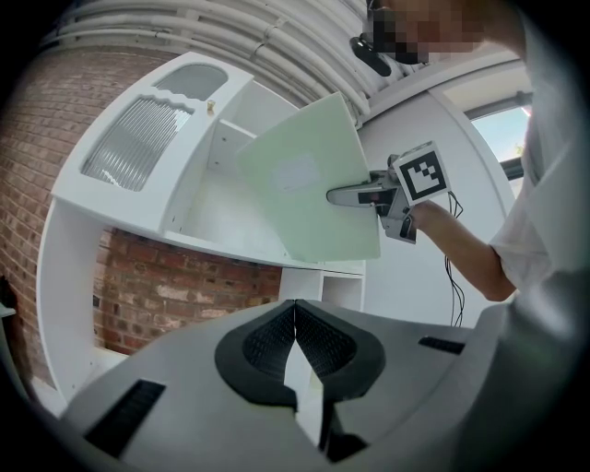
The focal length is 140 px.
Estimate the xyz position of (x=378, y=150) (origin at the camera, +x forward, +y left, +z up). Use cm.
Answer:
(103.4, -74.8, 75.1)

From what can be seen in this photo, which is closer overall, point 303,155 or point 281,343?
point 281,343

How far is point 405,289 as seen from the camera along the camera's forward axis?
64.8 centimetres

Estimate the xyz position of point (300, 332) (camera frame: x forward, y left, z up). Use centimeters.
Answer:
(9.2, -0.4, -7.4)

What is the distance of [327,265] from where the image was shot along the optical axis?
1.432 feet

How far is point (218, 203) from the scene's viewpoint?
492mm

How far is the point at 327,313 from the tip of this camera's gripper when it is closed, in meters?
0.036

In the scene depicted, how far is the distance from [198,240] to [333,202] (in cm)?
26.5

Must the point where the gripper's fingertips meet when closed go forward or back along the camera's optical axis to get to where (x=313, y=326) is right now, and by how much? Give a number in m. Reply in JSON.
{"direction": "back", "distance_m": 0.033}

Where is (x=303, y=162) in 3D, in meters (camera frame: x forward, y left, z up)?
(0.234, -0.015, 0.129)

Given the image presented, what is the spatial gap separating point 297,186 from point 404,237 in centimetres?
22.4

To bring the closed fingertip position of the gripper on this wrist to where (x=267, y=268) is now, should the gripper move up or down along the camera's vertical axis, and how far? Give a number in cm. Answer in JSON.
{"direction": "down", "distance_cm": 11.4}

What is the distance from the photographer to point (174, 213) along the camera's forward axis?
24.7 cm

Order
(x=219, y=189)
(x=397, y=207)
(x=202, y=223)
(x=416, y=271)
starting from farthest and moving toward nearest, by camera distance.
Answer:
1. (x=416, y=271)
2. (x=219, y=189)
3. (x=202, y=223)
4. (x=397, y=207)

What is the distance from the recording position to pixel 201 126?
239mm

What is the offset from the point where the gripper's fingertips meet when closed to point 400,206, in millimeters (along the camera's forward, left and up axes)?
(70, -152, 96)

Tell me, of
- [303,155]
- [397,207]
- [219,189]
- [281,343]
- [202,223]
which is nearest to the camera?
[281,343]

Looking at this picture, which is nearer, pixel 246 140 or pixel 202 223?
pixel 246 140

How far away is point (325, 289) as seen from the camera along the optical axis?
0.703m

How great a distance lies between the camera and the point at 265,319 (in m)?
0.072

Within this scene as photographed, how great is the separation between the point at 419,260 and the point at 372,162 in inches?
35.29

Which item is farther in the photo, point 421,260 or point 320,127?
point 421,260

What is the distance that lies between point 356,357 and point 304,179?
0.261m

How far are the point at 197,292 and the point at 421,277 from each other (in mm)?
1080

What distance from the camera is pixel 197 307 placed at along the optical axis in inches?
17.44

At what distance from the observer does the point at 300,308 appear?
0.094 meters

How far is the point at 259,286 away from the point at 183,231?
39.1cm
